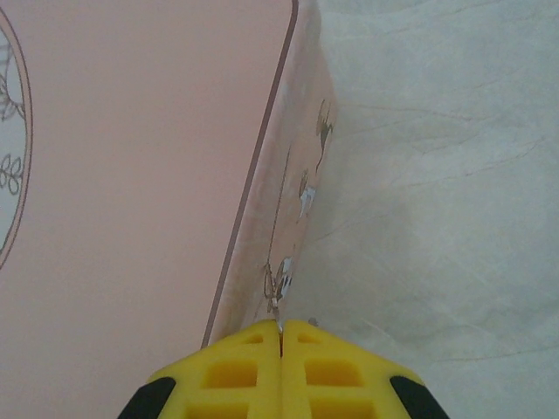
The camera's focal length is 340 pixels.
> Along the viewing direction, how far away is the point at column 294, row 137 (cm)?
10.5 centimeters
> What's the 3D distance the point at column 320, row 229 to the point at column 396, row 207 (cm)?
3.5 centimeters
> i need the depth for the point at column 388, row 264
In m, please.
0.152 meters
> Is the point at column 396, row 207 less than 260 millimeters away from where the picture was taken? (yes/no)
yes
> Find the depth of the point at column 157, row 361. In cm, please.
9.3 centimeters
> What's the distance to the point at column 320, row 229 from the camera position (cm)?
16.0 centimeters
